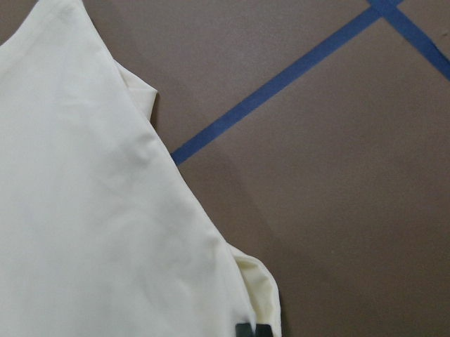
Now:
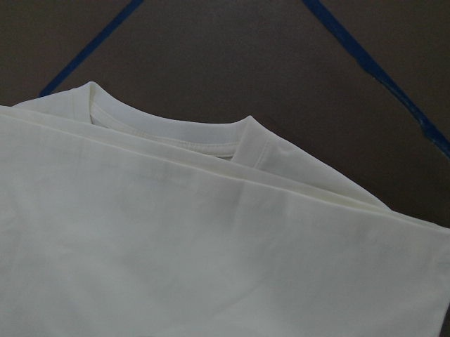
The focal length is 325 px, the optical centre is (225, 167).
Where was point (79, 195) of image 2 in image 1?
out of view
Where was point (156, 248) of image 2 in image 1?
out of view
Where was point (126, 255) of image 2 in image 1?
out of view
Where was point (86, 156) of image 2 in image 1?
out of view
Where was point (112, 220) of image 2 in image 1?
out of view
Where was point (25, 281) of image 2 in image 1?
out of view
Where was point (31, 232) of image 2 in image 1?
out of view
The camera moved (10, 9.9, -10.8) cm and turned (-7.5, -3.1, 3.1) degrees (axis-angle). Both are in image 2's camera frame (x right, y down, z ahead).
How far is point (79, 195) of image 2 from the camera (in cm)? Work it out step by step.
Same point in image 1: out of view, so can't triangulate
Depth ≈ 29.4 cm
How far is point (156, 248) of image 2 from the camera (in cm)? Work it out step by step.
Same point in image 1: out of view, so can't triangulate
Depth ≈ 27.5 cm
